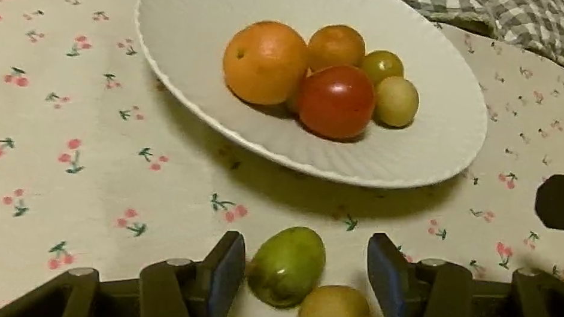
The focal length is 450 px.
In the image, to move the red tomato located at x=335, y=102 to the green fruit located at x=287, y=265, is the direction down or up?

down

Based on the photo, is the red tomato located at x=335, y=102 narrow enough to grip with fingers that open to 9 cm? Return a boolean.

true

In the robot's view, is the green fruit located at x=287, y=265 narrower than 8 cm? Return a boolean.

true

